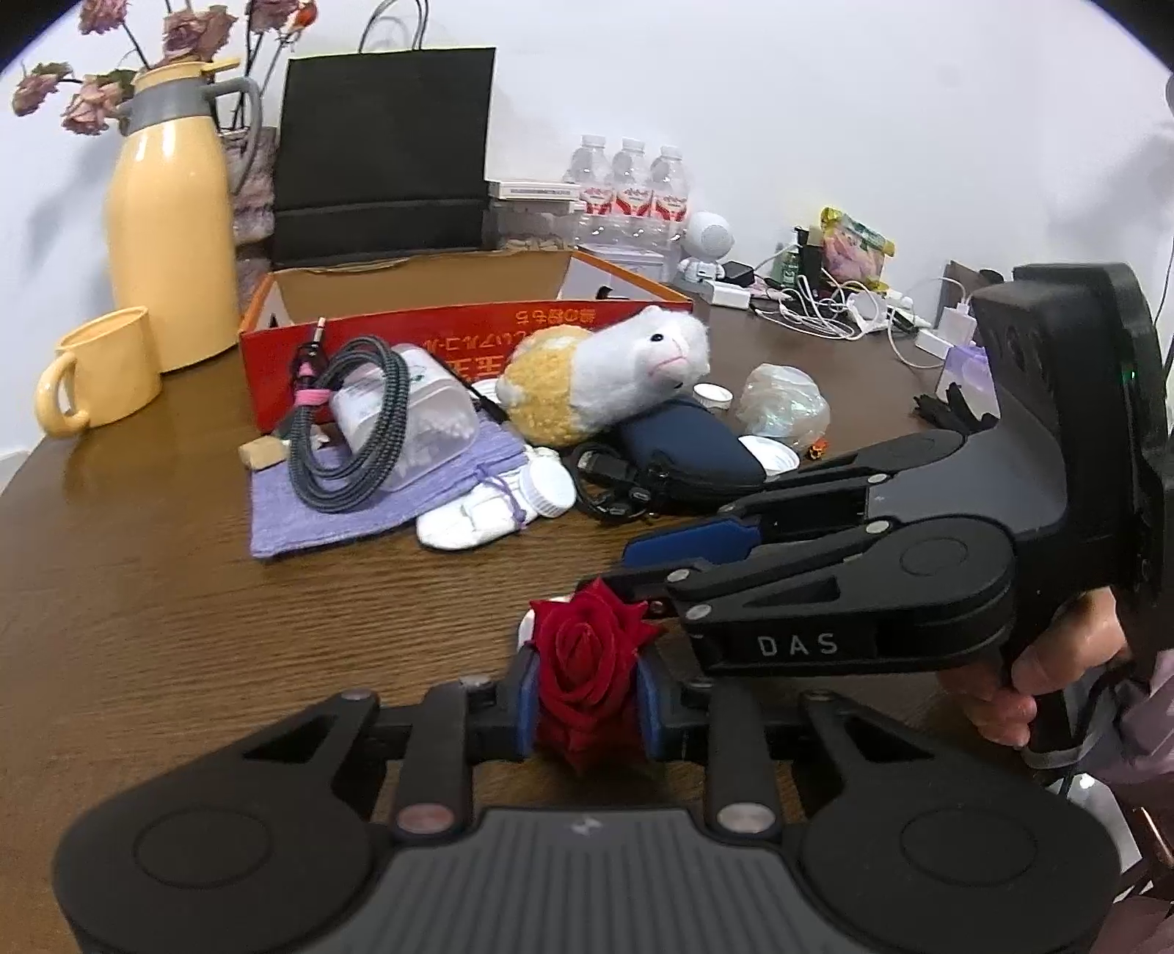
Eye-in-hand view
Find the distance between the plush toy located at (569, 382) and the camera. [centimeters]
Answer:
28.2cm.
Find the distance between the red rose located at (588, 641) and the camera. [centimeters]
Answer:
14.4cm.
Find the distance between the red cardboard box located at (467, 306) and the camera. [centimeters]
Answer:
32.7cm.
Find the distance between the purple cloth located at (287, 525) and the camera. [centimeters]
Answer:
23.4cm.
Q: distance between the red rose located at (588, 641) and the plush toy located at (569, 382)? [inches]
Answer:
6.9in.
